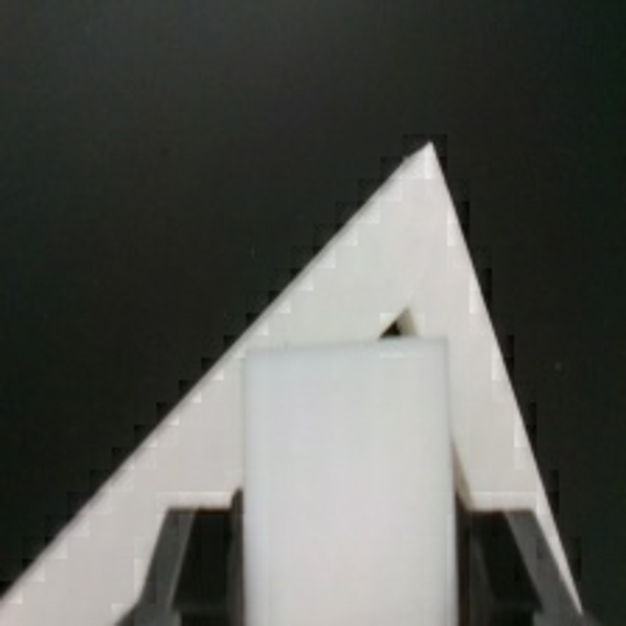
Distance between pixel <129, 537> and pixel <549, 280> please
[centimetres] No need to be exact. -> Approx. 15 cm
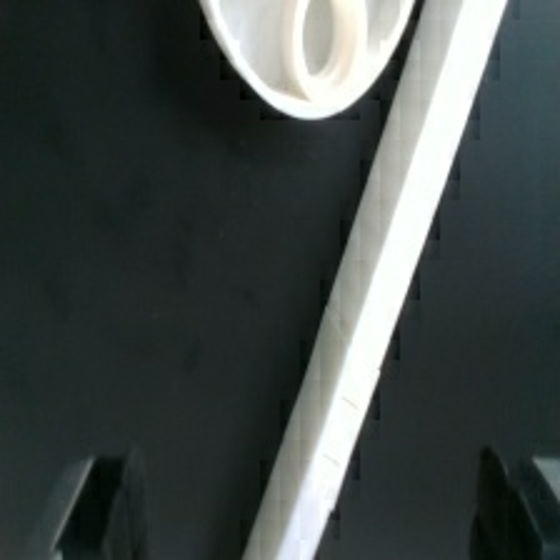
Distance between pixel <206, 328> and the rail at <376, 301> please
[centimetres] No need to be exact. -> Approx. 9 cm
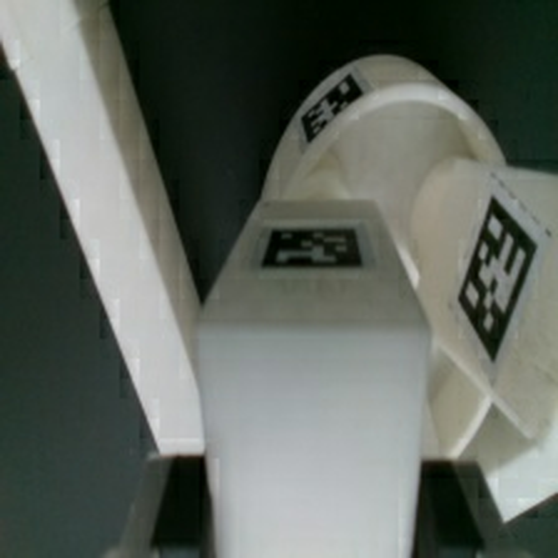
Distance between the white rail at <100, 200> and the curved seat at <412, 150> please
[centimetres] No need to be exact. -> Approx. 11 cm
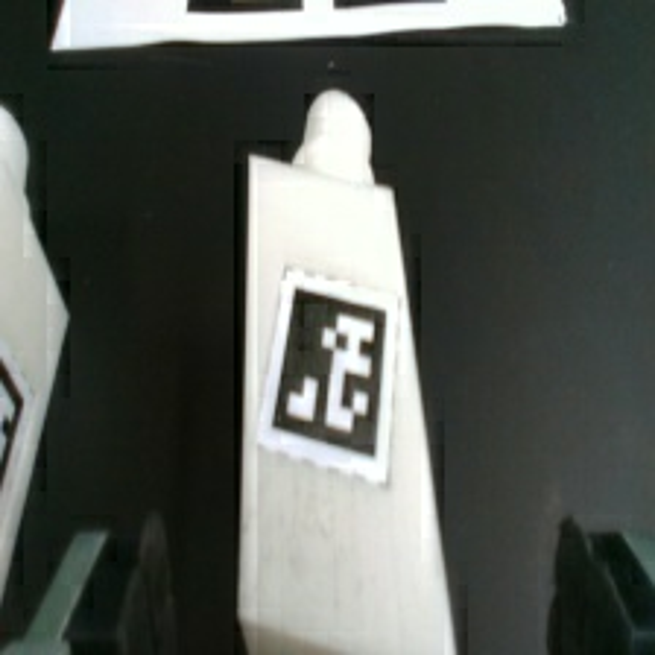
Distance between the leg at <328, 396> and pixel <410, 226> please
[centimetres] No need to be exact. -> Approx. 8 cm
